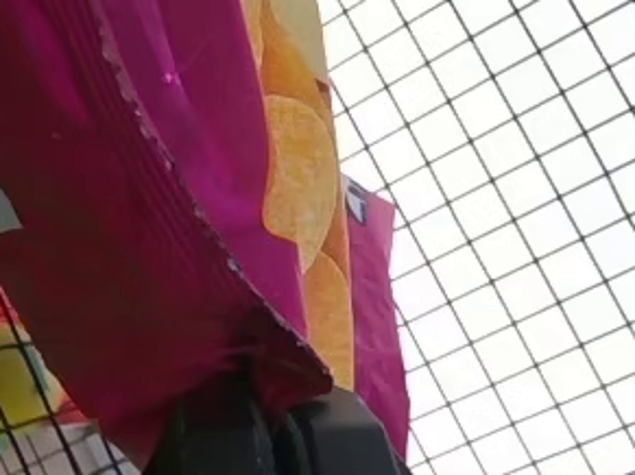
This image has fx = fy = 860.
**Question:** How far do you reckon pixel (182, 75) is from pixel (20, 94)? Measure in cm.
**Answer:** 1.7 cm.

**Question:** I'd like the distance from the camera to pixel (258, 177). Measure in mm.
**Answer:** 98 mm.

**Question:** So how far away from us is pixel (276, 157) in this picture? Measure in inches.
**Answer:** 4.3 in.

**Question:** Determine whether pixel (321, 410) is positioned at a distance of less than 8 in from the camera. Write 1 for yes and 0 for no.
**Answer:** 1

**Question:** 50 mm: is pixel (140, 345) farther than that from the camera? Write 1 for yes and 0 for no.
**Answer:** 1

